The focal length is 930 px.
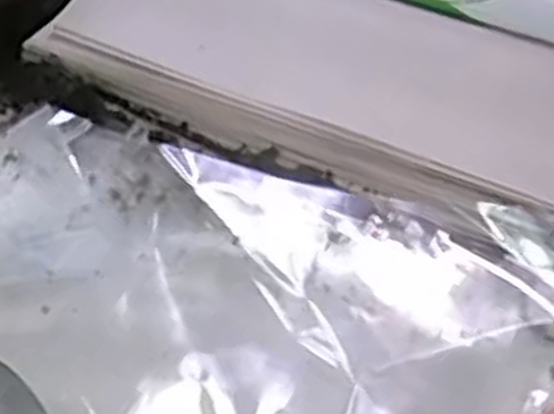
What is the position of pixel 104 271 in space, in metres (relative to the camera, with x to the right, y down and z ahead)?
(-0.116, 0.043, 0.640)

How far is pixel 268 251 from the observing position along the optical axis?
0.629 metres

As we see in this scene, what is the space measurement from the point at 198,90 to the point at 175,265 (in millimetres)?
142

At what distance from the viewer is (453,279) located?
2.095 feet

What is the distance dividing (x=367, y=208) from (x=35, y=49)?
0.294 m

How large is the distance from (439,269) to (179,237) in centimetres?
18.4

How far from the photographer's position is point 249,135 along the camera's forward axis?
704mm

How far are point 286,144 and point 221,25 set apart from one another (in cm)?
11.5

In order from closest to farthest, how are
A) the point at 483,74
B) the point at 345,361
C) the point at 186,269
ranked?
1. the point at 345,361
2. the point at 186,269
3. the point at 483,74

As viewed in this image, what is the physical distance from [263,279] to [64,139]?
0.615 ft

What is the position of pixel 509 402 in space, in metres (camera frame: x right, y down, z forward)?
(0.145, 0.122, 0.577)

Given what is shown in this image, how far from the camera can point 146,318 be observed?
62.7cm

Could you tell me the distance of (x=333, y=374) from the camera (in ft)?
1.885

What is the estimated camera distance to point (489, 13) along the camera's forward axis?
0.781 m

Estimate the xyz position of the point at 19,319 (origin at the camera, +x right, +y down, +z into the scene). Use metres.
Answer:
(-0.163, 0.071, 0.610)

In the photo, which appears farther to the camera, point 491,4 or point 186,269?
point 491,4

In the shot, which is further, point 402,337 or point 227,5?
point 227,5

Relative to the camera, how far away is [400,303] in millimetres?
625

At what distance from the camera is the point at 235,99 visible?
2.305 feet

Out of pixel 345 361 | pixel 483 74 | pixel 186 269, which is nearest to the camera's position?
pixel 345 361

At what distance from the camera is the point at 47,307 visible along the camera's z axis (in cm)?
61.9

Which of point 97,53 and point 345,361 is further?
point 97,53

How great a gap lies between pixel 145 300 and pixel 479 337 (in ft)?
0.730
